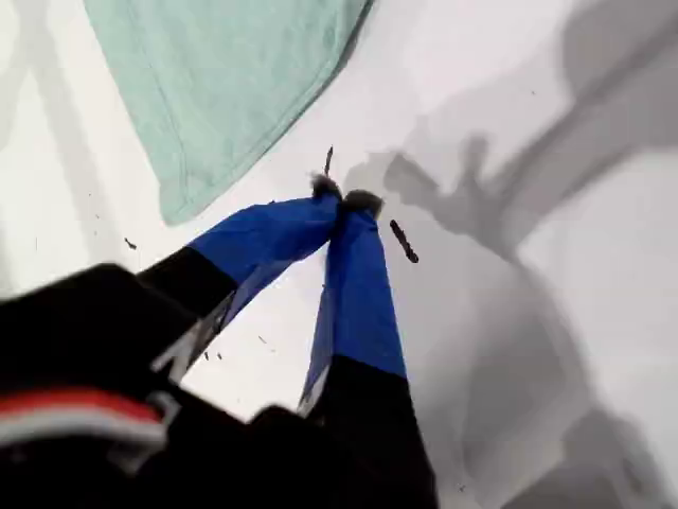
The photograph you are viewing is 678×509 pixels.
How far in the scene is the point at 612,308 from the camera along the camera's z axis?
0.14 metres

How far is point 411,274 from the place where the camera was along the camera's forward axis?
0.552ft

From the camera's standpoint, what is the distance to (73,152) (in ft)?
0.90

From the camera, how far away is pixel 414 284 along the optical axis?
0.552 feet

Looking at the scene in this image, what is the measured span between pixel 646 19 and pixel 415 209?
74 mm

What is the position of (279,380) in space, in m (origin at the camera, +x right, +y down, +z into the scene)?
(-0.024, 0.053, 0.218)

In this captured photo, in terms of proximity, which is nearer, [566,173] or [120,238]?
[566,173]

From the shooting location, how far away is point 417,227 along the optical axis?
0.16 m

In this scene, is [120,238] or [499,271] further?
[120,238]

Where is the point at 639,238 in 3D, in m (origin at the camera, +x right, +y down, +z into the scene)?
(0.074, -0.004, 0.128)

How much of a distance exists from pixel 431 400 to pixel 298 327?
0.06m

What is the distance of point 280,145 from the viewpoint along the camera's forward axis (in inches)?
7.49

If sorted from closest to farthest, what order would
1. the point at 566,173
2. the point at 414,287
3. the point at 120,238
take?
the point at 566,173 < the point at 414,287 < the point at 120,238

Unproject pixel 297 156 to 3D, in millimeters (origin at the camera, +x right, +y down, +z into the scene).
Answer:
(-14, -35, 187)

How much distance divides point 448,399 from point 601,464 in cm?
4.5

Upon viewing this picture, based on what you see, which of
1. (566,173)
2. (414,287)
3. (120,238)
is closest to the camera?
(566,173)

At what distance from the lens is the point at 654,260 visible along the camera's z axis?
128 millimetres

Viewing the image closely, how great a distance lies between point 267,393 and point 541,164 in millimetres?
146

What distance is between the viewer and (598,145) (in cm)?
12.9

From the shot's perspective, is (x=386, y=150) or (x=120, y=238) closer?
(x=386, y=150)

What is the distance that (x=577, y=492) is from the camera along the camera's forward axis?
149 mm

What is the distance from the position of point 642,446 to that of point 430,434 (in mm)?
63

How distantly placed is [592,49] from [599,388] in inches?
3.43
